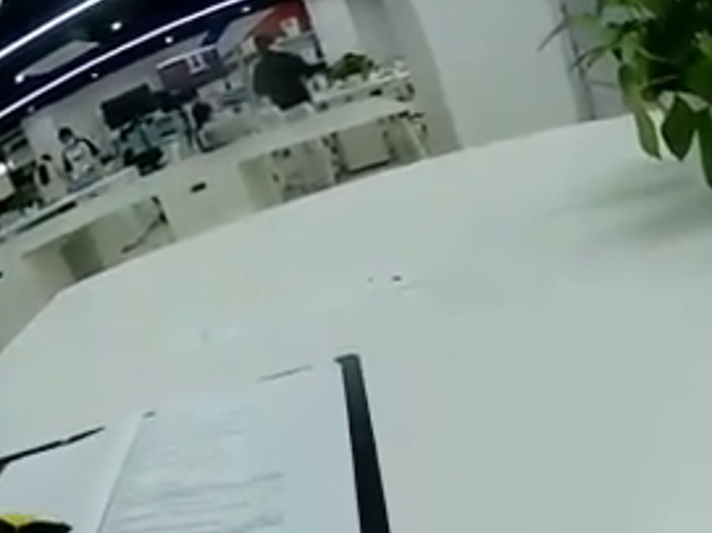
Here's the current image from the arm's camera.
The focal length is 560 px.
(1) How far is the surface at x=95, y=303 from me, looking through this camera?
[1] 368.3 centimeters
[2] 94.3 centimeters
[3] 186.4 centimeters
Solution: [2]
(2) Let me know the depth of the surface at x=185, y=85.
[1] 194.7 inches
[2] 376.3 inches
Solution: [1]
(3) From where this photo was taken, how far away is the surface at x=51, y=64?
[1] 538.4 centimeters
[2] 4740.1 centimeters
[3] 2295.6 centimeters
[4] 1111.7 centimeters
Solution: [1]
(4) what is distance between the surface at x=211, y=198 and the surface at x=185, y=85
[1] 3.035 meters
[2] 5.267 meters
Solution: [1]
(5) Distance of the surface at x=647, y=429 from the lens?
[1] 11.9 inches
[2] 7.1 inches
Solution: [1]
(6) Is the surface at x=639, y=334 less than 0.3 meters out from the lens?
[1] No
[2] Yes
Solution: [1]
